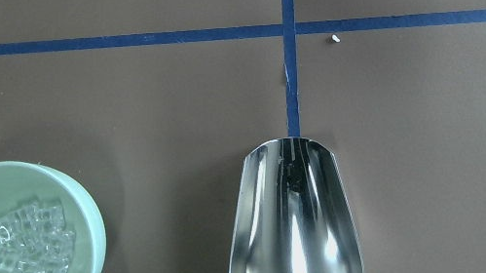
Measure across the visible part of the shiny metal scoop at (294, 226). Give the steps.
Real size ≈ 9.0 cm
Edge pixels: (235, 226), (354, 226)
Size in the image = 354 - 235 = 119 px
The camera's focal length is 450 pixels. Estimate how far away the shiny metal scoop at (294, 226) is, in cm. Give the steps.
Depth = focal length · real size / size in the image = 450 · 9.0 / 119 = 34.0 cm
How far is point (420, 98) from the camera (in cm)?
36.2
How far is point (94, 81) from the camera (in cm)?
38.9
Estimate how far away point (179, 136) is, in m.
0.379
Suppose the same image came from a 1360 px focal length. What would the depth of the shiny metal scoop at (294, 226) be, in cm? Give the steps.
Depth = focal length · real size / size in the image = 1360 · 9.0 / 119 = 102.9 cm
